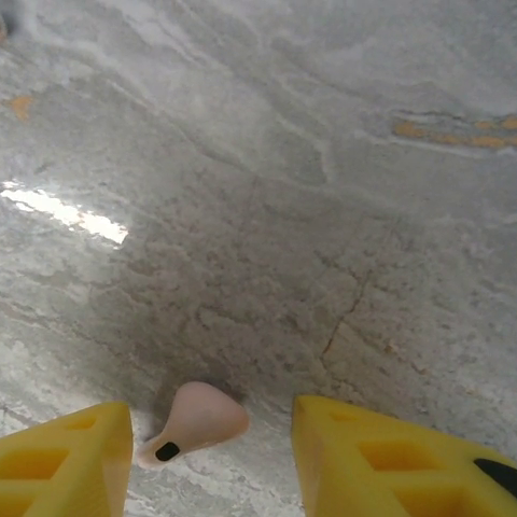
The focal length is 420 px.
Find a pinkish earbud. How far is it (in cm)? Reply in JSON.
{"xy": [204, 415], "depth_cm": 8.6}
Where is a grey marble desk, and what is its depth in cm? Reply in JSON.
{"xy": [313, 194], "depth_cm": 7.3}
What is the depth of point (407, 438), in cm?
7.0
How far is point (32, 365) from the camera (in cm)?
10.0
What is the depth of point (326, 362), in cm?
8.6
